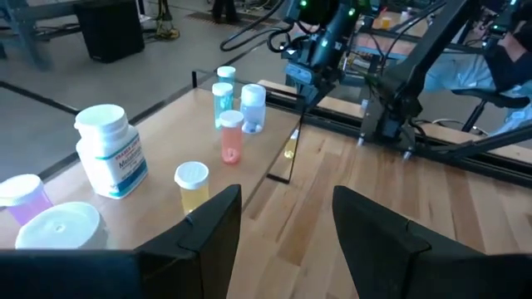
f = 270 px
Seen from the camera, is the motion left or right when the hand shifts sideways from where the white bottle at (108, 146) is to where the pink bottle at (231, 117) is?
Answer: Right
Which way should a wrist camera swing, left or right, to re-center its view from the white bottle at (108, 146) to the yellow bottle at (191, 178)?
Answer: Right
